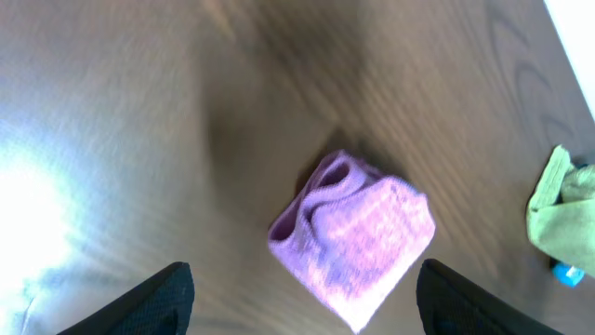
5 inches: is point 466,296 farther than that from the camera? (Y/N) N
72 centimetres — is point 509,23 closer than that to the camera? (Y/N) Y
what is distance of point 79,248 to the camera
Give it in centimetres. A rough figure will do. 20 centimetres
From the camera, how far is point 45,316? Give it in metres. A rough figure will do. 0.19 metres
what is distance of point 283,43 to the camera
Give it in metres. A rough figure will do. 0.24 metres
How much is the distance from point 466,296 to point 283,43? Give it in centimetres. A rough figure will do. 23 centimetres
